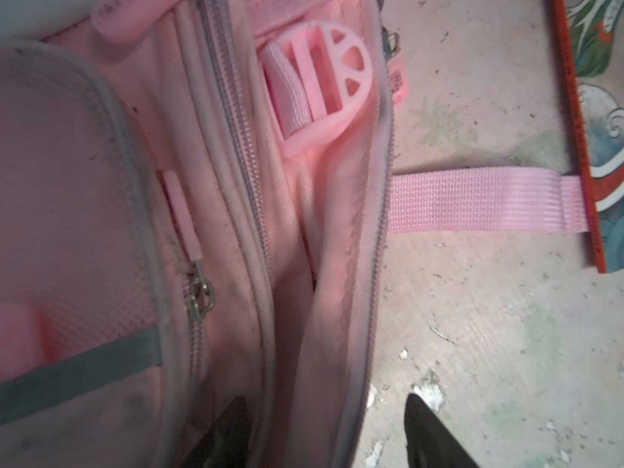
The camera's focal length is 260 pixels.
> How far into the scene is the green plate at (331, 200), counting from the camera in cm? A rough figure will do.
I don't see the green plate anywhere in the frame.
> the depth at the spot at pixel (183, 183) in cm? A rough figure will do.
The camera is 10 cm from the spot at pixel (183, 183).
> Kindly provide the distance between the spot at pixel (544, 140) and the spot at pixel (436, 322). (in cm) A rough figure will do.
Looks like 10 cm.
